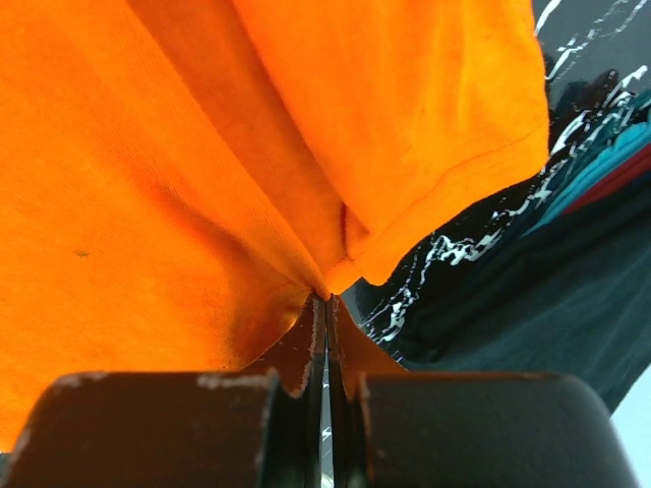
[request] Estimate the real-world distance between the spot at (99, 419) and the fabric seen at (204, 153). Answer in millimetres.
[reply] 94 mm
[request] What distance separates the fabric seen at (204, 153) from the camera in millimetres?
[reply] 114 mm
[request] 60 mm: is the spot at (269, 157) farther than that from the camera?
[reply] Yes
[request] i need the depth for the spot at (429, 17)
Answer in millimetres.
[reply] 114 mm
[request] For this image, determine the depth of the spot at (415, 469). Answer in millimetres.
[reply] 30 mm
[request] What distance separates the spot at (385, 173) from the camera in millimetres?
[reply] 139 mm
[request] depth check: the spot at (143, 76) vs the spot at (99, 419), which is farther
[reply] The spot at (143, 76)
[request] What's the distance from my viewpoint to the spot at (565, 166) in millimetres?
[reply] 236 mm
